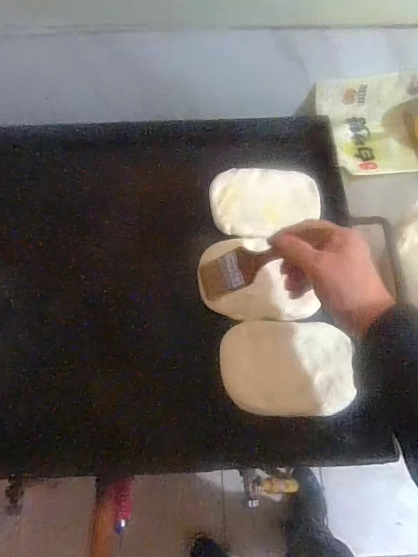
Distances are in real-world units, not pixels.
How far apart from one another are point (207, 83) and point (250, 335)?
51.0 centimetres

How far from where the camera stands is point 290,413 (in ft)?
1.546

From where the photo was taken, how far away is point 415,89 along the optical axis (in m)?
0.719

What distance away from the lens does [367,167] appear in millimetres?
707

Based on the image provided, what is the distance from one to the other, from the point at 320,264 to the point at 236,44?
52.4cm

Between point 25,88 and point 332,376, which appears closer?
point 332,376

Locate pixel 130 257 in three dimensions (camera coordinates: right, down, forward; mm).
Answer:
(-132, -36, 685)

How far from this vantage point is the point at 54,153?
23.40 inches

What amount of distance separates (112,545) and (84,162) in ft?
4.094

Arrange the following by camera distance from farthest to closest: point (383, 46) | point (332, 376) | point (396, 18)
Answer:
point (383, 46), point (396, 18), point (332, 376)

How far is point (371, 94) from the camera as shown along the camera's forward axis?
2.386 feet

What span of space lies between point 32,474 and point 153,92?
69.8 cm

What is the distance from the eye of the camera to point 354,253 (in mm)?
392

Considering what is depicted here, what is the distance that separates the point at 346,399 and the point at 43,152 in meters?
0.528

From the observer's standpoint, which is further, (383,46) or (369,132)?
(369,132)

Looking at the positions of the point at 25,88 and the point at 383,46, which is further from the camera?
the point at 25,88

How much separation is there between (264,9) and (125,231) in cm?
38.6

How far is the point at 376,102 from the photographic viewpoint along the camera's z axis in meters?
0.734

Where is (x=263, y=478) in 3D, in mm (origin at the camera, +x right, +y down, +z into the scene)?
(87, 321, 648)

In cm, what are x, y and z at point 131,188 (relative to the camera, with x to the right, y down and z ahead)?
(-12.6, -14.6, 65.9)

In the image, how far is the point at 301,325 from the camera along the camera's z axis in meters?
0.513

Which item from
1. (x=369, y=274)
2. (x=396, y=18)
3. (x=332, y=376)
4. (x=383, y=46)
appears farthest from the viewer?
(x=383, y=46)

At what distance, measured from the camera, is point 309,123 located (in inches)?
25.50
